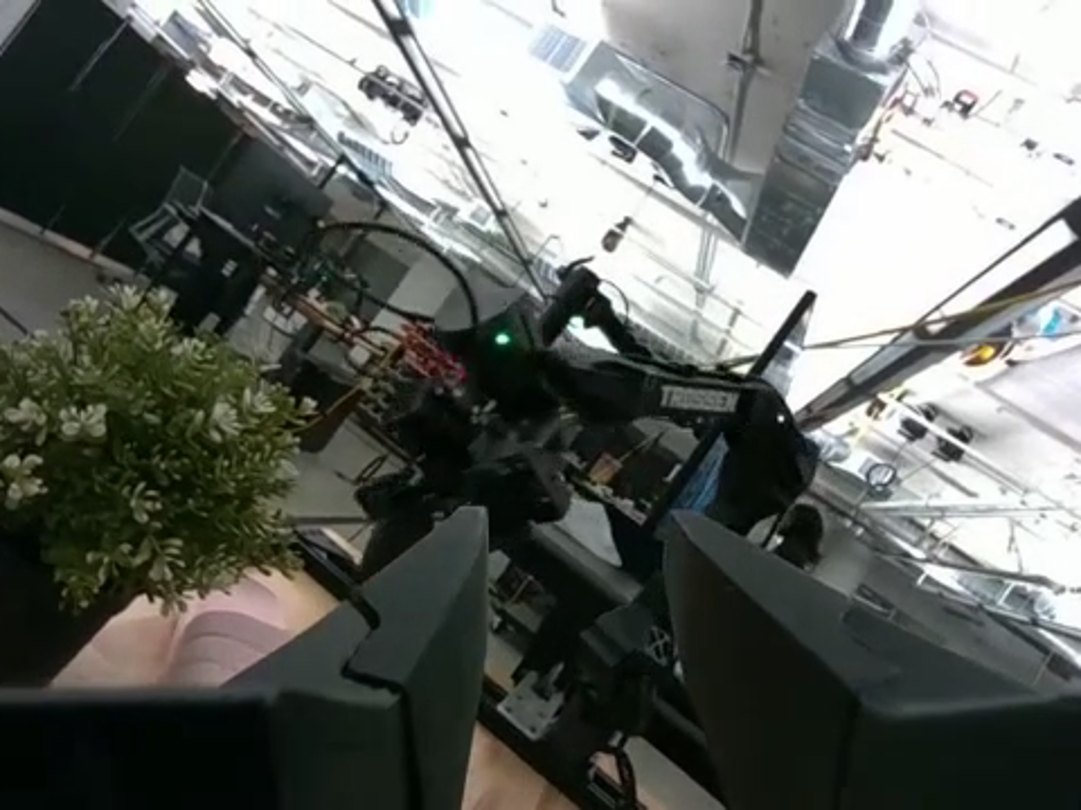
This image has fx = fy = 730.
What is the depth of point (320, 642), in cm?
6.5
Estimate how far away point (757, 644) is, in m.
0.074
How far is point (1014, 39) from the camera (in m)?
2.285
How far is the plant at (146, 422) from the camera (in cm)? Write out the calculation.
Real span ≈ 13.7 cm
Opposite edges: (46, 562), (207, 337)
Span in pixels = √((207 - 46)² + (562 - 337)²) = 277 px
Distance = focal length · real span / span in pixels = 730 · 13.7 / 277 = 36.1 cm
